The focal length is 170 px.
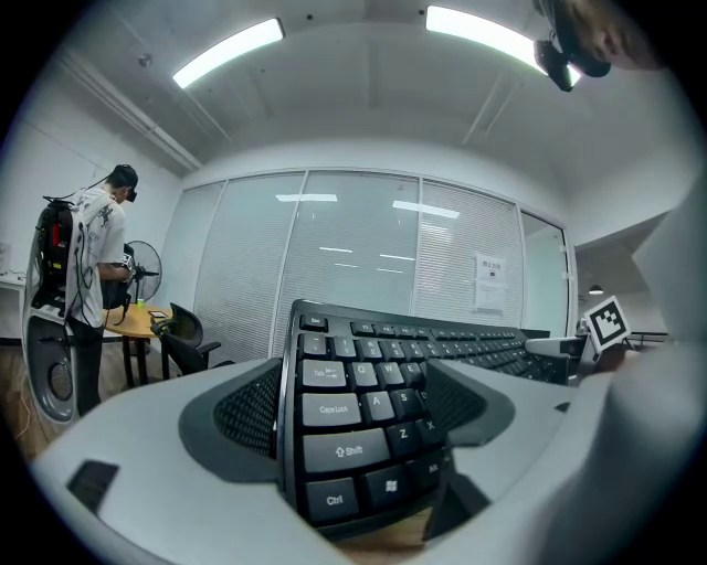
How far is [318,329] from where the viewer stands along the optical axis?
0.346 ft

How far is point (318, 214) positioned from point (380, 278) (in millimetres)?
756

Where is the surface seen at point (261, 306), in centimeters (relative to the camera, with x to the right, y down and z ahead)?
(-78.7, 20.3, 129.2)

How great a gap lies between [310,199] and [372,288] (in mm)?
963

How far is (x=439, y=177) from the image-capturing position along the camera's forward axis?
4.224ft

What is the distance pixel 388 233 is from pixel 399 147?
0.975m

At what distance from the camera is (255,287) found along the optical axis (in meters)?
1.317

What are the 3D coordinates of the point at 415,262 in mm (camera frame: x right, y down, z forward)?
(474, -156, 1240)

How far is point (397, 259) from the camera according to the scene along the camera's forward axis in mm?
1256

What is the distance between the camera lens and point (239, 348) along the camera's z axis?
4.137 ft

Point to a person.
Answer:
[94, 260]

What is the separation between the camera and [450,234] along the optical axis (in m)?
1.245

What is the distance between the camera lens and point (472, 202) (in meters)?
1.262

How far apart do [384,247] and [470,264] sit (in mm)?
722

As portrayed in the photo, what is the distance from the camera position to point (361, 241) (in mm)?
1295

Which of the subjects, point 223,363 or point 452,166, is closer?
point 223,363

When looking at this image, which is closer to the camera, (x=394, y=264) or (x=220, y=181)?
(x=394, y=264)

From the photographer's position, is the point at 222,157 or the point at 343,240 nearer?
the point at 343,240
